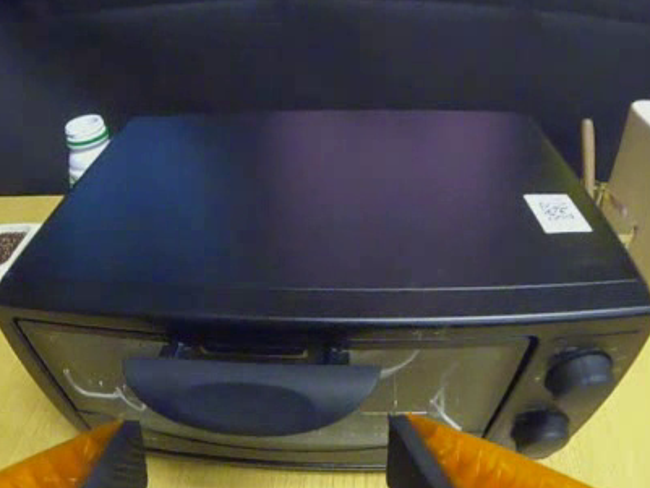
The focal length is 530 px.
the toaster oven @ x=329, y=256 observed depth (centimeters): 25
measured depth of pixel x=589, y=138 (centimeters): 50
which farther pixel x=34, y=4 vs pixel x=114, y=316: pixel x=34, y=4
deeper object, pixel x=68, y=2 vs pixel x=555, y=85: pixel x=555, y=85
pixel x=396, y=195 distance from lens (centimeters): 29
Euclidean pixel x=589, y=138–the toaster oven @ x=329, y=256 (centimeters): 39
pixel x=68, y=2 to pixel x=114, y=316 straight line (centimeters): 65
